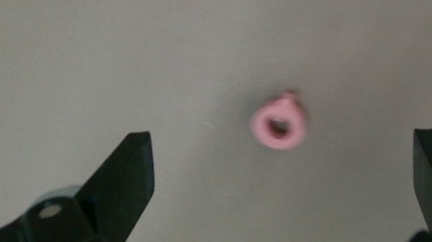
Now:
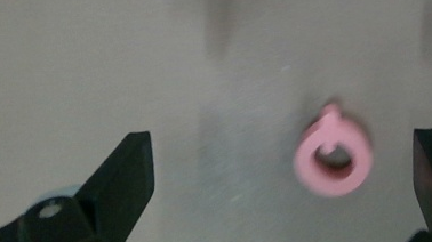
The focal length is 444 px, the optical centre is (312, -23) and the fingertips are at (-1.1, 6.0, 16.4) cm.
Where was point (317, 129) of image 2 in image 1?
[274, 105]
